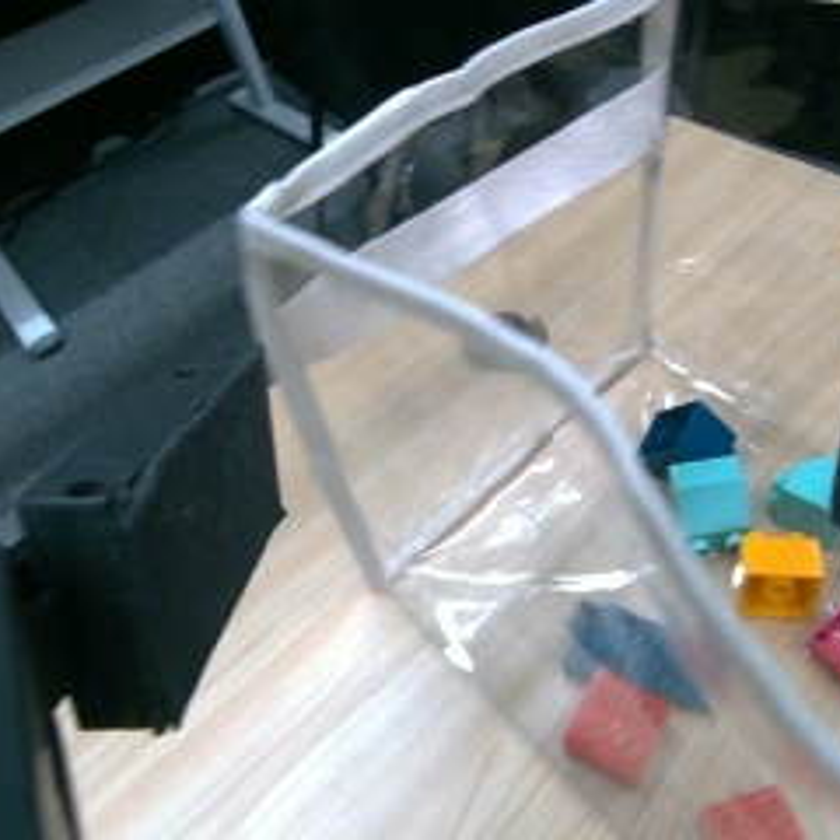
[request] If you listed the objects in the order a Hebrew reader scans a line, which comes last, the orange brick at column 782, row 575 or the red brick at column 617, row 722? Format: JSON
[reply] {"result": "the red brick"}
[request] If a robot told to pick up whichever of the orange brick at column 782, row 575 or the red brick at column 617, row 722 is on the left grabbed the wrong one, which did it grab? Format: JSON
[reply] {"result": "the orange brick"}
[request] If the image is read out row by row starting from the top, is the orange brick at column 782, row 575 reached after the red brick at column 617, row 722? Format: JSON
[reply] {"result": "no"}
